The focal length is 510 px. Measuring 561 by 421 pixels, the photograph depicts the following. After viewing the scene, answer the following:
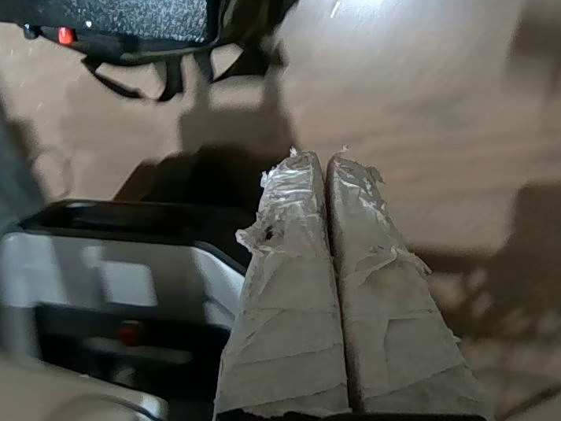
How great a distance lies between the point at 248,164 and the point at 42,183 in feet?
1.257

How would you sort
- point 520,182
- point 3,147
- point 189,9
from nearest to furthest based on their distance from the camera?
1. point 189,9
2. point 520,182
3. point 3,147

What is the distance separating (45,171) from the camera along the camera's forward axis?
2.732 ft

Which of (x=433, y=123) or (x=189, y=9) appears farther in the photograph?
(x=433, y=123)

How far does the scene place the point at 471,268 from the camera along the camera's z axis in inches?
26.06

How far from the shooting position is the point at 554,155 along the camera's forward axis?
0.565 meters

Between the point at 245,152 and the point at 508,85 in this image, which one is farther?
the point at 245,152

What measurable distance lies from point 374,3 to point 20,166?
616 mm

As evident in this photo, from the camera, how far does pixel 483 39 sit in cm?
53.5

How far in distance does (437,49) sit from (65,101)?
0.531 metres

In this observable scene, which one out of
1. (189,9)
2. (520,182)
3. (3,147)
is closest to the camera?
(189,9)

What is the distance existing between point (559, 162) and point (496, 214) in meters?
0.092

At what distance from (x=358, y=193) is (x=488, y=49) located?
502 mm

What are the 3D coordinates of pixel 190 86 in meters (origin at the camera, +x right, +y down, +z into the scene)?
(-0.120, -0.164, 0.676)

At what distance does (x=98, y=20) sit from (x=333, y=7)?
253mm

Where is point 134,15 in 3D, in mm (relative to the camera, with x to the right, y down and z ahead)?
(-140, -187, 486)

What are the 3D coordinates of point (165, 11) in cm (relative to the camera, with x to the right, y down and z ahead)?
(-10.7, -18.6, 47.2)

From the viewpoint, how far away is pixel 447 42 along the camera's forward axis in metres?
0.548

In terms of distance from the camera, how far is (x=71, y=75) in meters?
0.730

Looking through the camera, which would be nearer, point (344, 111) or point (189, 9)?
point (189, 9)

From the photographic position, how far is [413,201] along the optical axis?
64.6 cm

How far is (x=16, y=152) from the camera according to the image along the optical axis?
828 millimetres

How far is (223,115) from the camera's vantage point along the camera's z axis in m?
0.679
